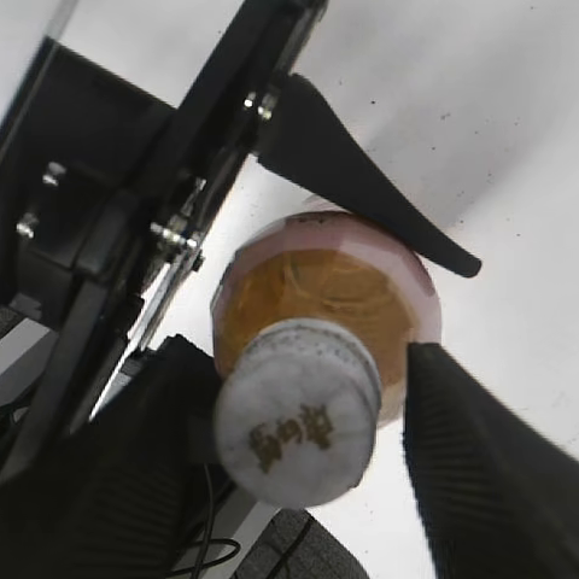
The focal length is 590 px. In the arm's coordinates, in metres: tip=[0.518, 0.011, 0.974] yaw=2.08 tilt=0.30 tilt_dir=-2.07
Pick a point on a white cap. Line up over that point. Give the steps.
White cap: pixel (296, 421)
Going straight down, the gripper lands at: (298, 391)
Error right in the image ≈ 0.002 m
Error up in the image ≈ 0.003 m
Image right, in the arm's axes = (cos(yaw), sin(yaw)) = (cos(2.08), sin(2.08)) = (-0.487, 0.873)
Image up, in the arm's axes = (-sin(yaw), cos(yaw)) = (-0.873, -0.487)
Move = error right × image right + error up × image up = 0.002 × (-0.487, 0.873) + 0.003 × (-0.873, -0.487) = (-0.004, 0.000) m
Goal = tip + move = (0.518, 0.011) + (-0.004, 0.000) = (0.514, 0.011) m
Length of the move = √((-0.004)² + 0.000²) = 0.004 m
Lined up to begin with (within 0.02 m)? 0.004 < 0.02, so yes
